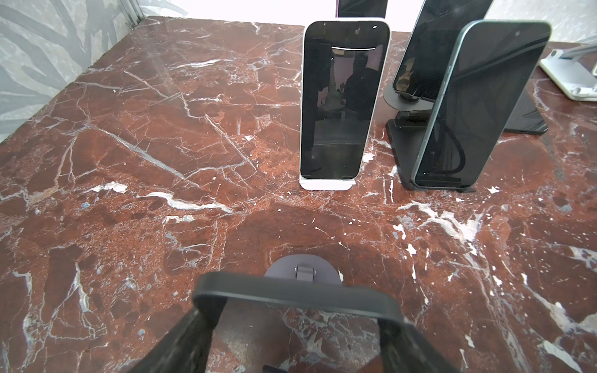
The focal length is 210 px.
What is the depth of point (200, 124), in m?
0.33
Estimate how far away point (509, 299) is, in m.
0.20
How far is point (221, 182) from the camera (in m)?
0.28
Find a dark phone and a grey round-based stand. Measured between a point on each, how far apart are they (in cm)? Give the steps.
Dark phone: at (444, 16), depth ≈ 25.9 cm
Grey round-based stand: at (303, 267), depth ≈ 20.6 cm
Gap across the image ≈ 32.4 cm
Depth gap = 25.9 - 20.6 = 5.3 cm
Straight-line distance = √(gap across the image² + depth gap²) = √(32.4² + 5.3²) = 32.8 cm
